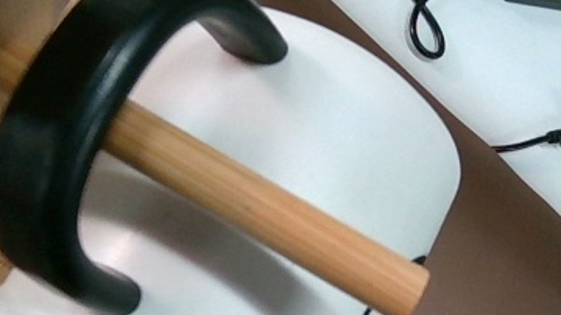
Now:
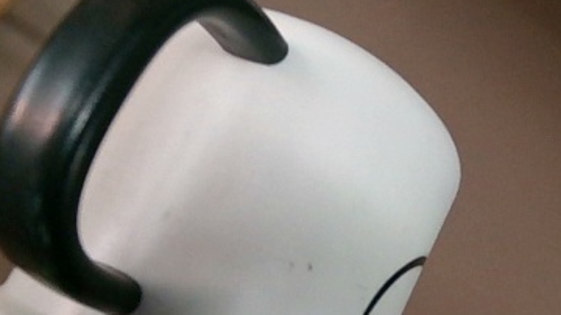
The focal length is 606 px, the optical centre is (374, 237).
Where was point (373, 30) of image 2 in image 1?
out of view
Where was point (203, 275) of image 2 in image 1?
moved
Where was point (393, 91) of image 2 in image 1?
moved
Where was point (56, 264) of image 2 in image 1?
on the gripper
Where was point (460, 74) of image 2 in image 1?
out of view
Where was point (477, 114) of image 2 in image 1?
out of view
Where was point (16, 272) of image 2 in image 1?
on the gripper
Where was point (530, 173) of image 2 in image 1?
out of view
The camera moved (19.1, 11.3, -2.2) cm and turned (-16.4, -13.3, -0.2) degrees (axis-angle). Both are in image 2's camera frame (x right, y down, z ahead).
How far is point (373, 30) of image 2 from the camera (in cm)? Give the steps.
Match in image 1: out of view, so can't triangulate
Depth by eye: about 48.9 cm
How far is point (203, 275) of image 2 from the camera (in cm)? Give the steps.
Match in image 1: it moved, so can't triangulate
Depth by eye: about 10.5 cm
